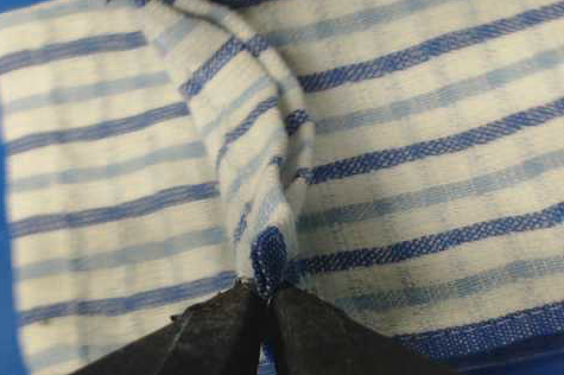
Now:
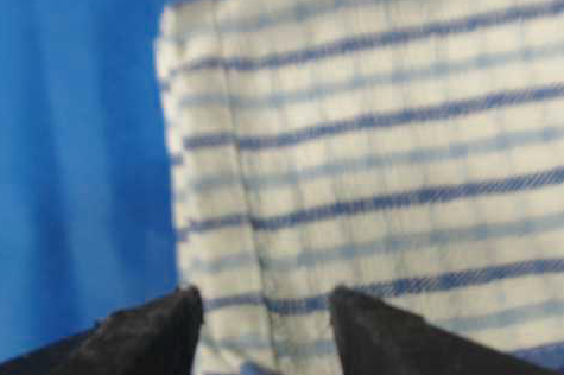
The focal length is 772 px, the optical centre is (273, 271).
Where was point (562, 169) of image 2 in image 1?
[424, 147]
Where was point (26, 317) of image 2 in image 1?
out of view
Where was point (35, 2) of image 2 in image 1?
out of view
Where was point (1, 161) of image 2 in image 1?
out of view
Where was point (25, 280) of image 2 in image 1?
out of view
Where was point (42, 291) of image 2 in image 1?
out of view
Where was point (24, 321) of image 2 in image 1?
out of view
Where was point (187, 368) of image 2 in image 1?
on the gripper
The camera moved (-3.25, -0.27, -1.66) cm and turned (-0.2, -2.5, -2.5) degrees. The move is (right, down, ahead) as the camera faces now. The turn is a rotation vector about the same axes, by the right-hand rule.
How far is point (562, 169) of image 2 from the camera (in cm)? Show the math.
In image 1: (424, 147)
Lens distortion: small
Without the rotation = (424, 147) rotated by (0.2, 2.5, 2.5) degrees = (465, 151)
Shift in x = 465 - 562 = -97 px
Pixels from centre = 465 - 273 = 192 px
Depth = (focal length · move right - pixels from centre · move ahead) / shift = (772 · (-3.25) - 192 · (-1.66)) / (-97) = (-2509 - (-318.72)) / (-97) = -2190.28 / (-97) = 22.6 cm
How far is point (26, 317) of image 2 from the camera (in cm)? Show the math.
In image 1: out of view, so can't triangulate
Estimated depth ≈ 24.8 cm
